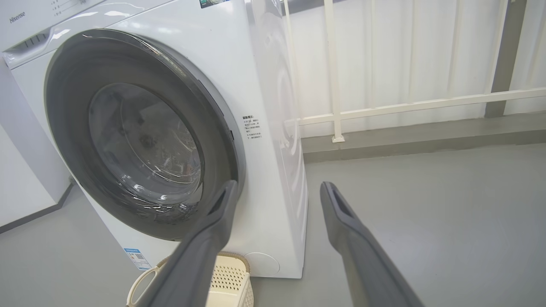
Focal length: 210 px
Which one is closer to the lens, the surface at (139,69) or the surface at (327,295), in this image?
surface at (139,69)
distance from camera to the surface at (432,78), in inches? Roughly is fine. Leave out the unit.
40
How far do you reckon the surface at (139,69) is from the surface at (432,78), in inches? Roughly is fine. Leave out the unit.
48
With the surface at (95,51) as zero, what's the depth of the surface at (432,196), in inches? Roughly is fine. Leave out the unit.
16
